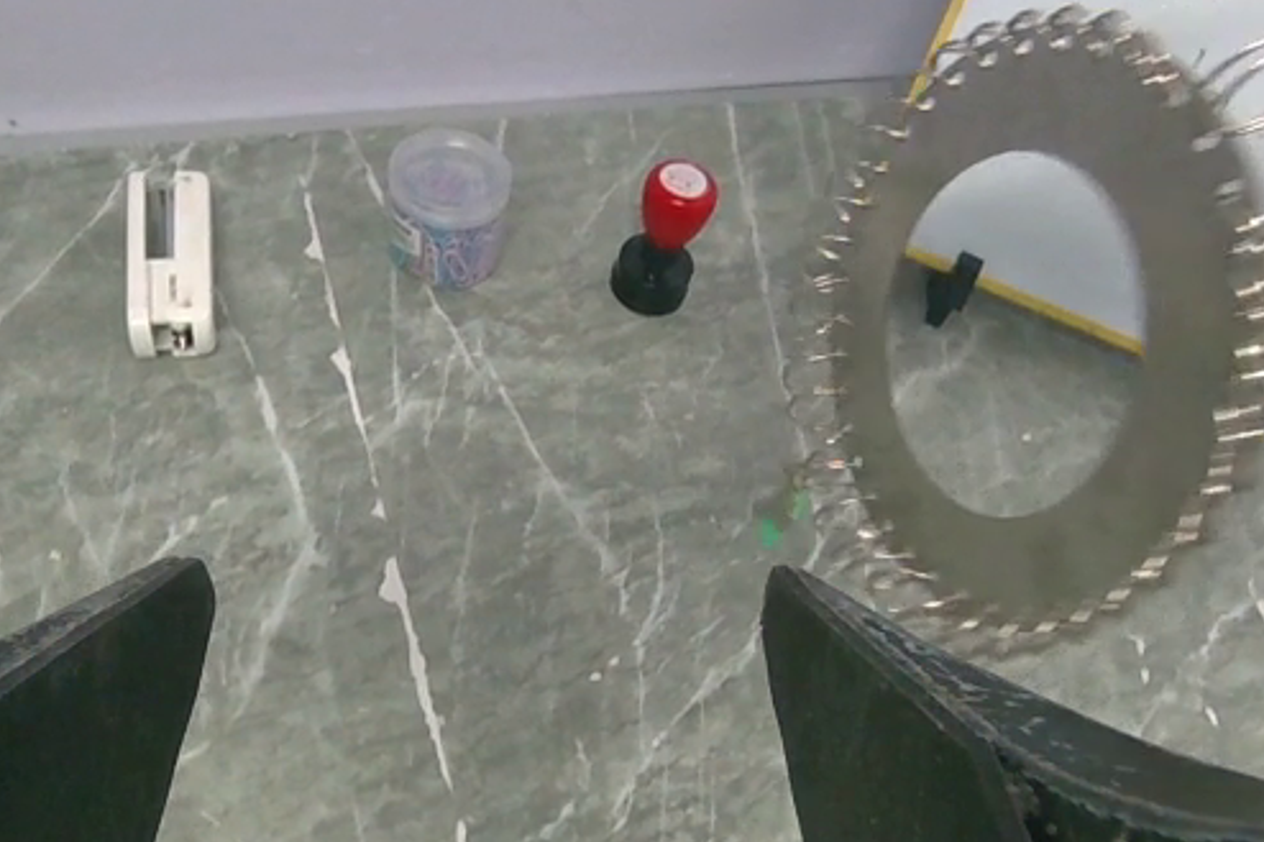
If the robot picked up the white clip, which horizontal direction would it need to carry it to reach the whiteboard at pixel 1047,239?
right

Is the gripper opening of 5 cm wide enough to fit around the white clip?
yep

